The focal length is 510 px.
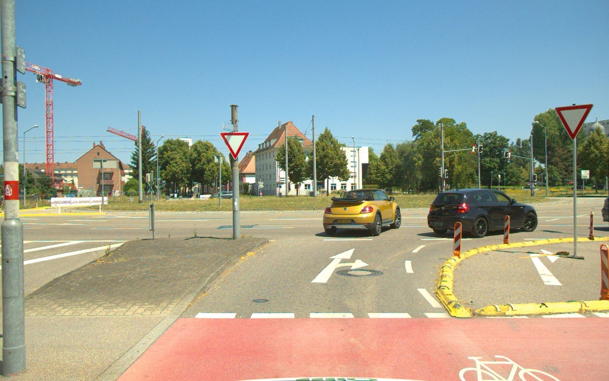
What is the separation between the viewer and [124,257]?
35.4 feet

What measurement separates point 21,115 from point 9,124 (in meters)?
0.17

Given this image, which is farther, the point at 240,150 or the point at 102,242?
the point at 102,242

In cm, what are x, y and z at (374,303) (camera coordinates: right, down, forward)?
(86, 147, 683)

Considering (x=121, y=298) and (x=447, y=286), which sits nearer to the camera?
(x=121, y=298)

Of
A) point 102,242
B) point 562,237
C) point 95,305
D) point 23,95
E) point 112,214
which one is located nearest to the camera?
point 23,95

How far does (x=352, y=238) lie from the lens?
15.4 m

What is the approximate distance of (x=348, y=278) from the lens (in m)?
8.52

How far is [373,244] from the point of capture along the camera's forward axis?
13529 mm

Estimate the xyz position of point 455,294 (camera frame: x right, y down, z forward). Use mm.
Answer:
(2107, 1477, 7389)

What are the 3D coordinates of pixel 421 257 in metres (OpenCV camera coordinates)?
(2.45, 1.46, 11.23)

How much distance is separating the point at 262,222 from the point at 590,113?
46.2 feet

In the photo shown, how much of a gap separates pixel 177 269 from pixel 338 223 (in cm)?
757

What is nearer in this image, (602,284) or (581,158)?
(602,284)

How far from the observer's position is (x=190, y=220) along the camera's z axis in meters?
24.3

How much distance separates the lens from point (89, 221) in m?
25.8

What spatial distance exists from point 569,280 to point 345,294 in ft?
12.8

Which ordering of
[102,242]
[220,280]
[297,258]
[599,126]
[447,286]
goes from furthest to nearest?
[599,126] → [102,242] → [297,258] → [220,280] → [447,286]

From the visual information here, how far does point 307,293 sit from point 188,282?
1780mm

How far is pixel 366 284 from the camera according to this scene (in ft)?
26.5

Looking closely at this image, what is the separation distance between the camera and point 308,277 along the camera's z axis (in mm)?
8760

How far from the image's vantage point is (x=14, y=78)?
4241mm

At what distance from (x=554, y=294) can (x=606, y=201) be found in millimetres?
12397
